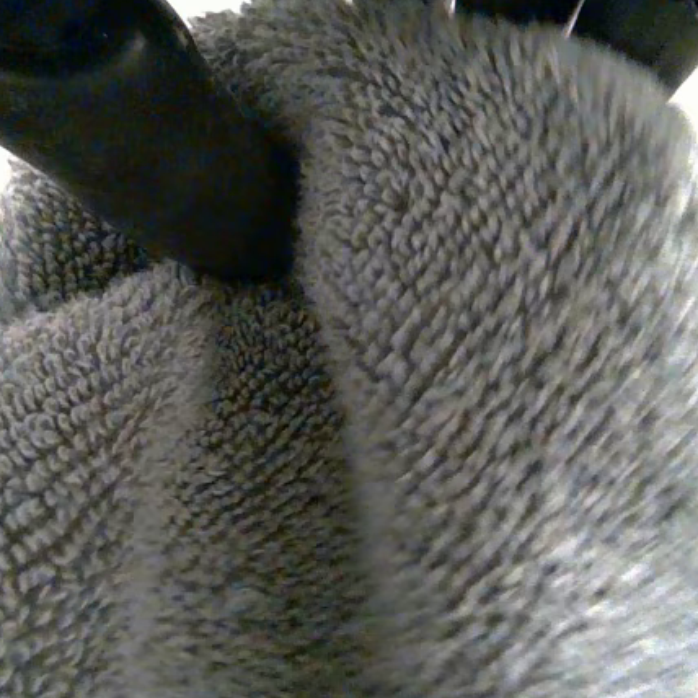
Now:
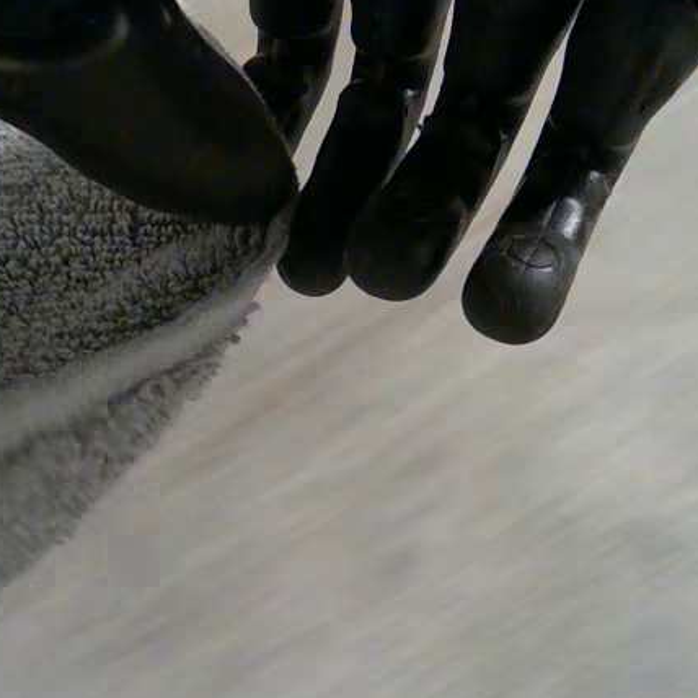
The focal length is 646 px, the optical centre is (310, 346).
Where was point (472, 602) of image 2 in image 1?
out of view
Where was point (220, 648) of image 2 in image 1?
out of view
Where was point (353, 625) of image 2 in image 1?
out of view
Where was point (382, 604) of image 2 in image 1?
out of view
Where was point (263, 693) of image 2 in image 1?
out of view
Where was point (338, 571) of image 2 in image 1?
out of view
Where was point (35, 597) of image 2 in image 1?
out of view
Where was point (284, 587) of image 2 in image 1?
out of view
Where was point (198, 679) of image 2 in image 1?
out of view
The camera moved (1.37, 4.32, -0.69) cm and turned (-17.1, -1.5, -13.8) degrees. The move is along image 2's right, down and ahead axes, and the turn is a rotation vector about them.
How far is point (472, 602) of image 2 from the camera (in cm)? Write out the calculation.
Match in image 1: out of view, so can't triangulate
Depth by eye: about 51.1 cm
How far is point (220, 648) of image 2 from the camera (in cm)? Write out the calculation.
Match in image 1: out of view, so can't triangulate
Depth by eye: about 53.1 cm
